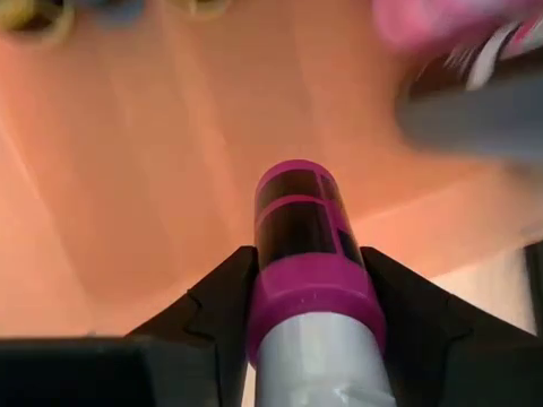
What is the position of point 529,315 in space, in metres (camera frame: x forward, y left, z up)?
(0.218, -0.156, -0.068)

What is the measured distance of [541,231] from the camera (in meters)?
0.20

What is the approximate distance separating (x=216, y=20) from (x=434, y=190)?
144mm

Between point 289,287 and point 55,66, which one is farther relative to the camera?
point 55,66

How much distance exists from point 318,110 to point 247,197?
58 mm

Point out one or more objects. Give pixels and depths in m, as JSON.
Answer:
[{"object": "magenta-capped bottle", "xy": [306, 254], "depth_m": 0.084}]

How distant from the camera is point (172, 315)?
0.215 feet

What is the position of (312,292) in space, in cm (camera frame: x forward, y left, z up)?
(7.4, -0.8, -1.8)

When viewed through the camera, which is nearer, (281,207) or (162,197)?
(281,207)

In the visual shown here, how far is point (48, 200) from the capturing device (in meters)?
0.19

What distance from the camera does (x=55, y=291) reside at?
0.636 ft

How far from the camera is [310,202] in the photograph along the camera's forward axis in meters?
0.11

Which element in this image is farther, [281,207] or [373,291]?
[281,207]

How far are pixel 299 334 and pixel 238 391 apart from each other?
24 mm

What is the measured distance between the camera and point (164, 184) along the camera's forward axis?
0.620ft

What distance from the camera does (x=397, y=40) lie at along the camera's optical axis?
169 mm

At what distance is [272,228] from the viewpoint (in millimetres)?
100

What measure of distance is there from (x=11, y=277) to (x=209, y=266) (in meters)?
0.10
